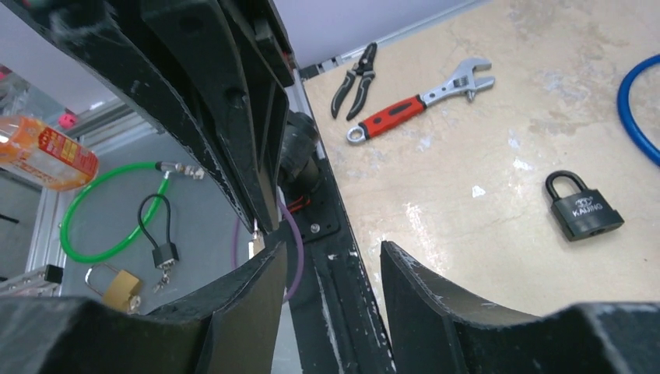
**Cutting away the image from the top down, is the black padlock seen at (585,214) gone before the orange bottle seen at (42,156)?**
no

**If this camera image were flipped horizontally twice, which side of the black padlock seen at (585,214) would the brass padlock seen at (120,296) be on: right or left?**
left

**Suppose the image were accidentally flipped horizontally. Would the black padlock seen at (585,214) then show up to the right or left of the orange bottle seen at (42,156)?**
left

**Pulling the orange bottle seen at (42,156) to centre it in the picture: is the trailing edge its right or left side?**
left

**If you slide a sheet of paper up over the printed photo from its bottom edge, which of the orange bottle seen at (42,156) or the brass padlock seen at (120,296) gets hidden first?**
the brass padlock

